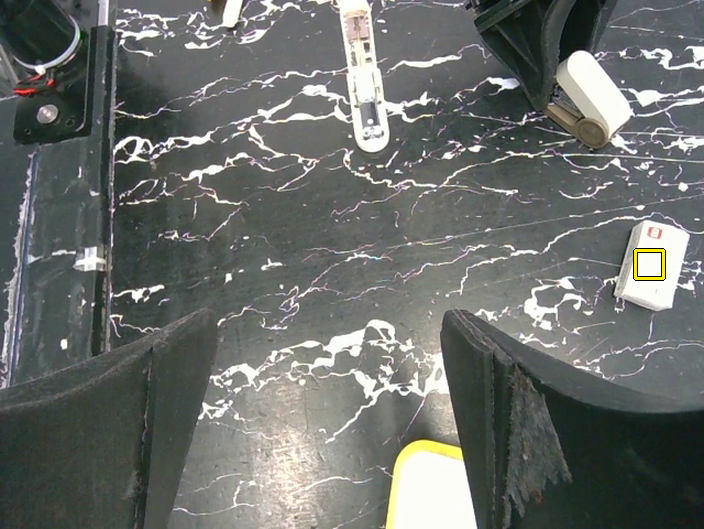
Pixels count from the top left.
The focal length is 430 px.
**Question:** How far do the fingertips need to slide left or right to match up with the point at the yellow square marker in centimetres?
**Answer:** right 20.7 centimetres

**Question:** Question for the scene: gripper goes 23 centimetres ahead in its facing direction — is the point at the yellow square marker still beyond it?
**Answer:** no

